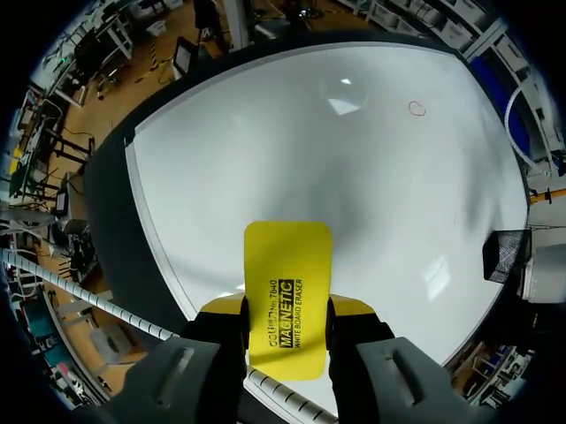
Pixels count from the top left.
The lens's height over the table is 171 mm.
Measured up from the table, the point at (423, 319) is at 0 mm.
